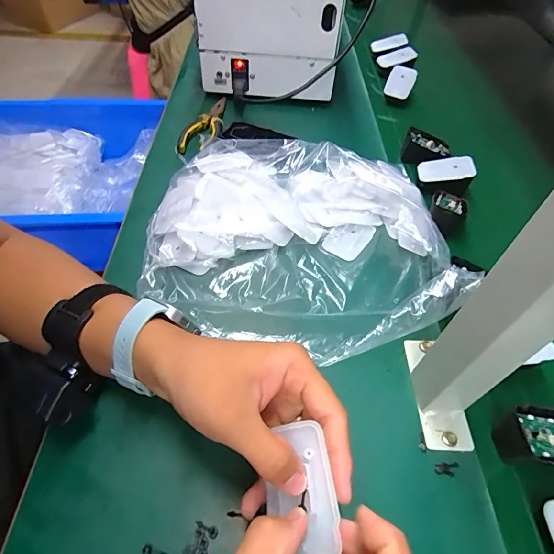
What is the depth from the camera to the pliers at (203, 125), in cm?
56.9
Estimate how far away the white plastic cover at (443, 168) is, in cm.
51.1
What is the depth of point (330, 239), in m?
0.39
